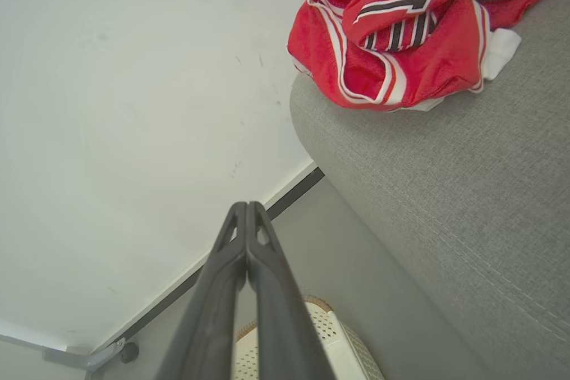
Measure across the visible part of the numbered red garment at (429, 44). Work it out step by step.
Physical size ≈ 19.5 cm
Edges: (288, 44), (518, 44)
Size in the image = 518 - 288 = 230 px
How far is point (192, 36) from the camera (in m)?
0.511
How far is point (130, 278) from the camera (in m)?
0.840
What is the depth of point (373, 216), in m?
0.279
